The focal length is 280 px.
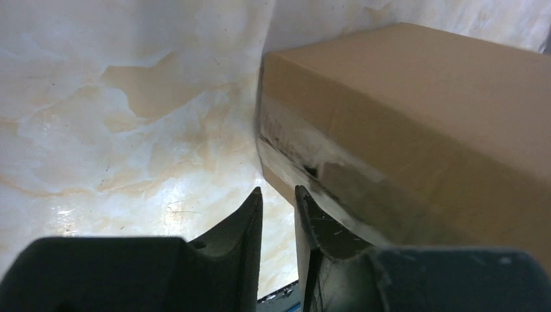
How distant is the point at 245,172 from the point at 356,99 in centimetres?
10.2

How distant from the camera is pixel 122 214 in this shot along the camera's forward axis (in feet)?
0.49

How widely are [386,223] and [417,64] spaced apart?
0.263ft

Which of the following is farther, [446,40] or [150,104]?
[446,40]

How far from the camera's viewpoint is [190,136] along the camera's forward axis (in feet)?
0.49

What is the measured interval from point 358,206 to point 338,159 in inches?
0.90

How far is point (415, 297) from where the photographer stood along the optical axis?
37 mm

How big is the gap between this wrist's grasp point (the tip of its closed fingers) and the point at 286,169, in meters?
0.02

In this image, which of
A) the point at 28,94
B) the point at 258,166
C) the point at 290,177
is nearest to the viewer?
the point at 28,94

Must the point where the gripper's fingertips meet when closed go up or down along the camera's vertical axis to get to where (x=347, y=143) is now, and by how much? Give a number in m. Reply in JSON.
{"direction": "up", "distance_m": 0.025}

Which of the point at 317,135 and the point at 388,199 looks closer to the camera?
the point at 388,199

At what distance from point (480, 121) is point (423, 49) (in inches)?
3.25

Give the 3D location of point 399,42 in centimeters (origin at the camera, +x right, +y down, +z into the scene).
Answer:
(7.3, -6.9, 17.0)

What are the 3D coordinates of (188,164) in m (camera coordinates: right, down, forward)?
(-0.052, 0.005, 0.159)

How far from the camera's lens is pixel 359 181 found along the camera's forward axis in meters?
0.12

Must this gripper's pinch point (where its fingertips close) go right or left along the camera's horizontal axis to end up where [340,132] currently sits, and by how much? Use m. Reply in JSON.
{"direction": "right", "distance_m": 0.026}

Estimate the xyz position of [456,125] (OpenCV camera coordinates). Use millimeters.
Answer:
(58, -10, 92)

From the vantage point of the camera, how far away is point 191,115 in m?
0.14

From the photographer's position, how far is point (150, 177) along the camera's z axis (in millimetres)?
148

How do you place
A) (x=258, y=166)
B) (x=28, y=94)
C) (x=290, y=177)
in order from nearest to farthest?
1. (x=28, y=94)
2. (x=290, y=177)
3. (x=258, y=166)

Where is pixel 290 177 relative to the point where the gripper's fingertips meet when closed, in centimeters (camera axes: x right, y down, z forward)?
(0.6, -0.7, 1.7)

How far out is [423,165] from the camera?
98 millimetres

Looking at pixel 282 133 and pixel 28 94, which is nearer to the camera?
pixel 28 94

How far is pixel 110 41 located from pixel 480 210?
0.14m

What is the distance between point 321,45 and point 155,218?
141 millimetres

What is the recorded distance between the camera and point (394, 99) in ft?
0.34

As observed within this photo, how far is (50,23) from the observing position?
0.305 ft
